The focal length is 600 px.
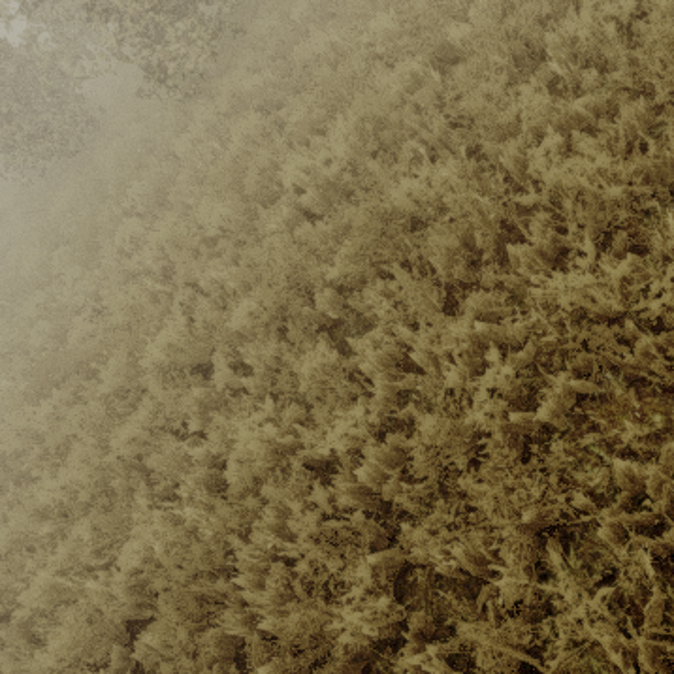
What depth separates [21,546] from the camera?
7270mm

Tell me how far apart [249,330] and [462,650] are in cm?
328

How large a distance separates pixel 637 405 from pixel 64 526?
574 centimetres

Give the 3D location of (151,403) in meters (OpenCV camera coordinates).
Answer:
(-1.77, 0.60, 6.09)

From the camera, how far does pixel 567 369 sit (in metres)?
3.81

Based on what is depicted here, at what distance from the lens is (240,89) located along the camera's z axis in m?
8.04

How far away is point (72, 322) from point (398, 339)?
241 inches

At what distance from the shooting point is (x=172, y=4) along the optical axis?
8.43 metres

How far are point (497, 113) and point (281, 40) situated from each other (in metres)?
5.31

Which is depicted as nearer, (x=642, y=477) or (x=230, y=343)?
(x=642, y=477)

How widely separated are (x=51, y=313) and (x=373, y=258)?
22.0 ft

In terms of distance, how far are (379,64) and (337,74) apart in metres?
0.47

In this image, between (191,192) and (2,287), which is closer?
(191,192)

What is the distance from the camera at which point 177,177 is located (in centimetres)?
836

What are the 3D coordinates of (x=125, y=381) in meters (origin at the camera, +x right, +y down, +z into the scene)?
(-2.33, 0.44, 6.98)

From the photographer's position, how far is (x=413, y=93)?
6.04m

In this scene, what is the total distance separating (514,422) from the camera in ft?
11.8

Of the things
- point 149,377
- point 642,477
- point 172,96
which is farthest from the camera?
point 172,96

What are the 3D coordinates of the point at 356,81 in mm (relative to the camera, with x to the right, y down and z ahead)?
(223, -2880, 6433)

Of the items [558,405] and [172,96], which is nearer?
[558,405]

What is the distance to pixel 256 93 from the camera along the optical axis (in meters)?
8.01

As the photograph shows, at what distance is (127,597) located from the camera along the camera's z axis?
5376mm

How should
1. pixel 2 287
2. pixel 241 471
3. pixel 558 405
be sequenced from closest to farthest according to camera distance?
pixel 558 405 < pixel 241 471 < pixel 2 287
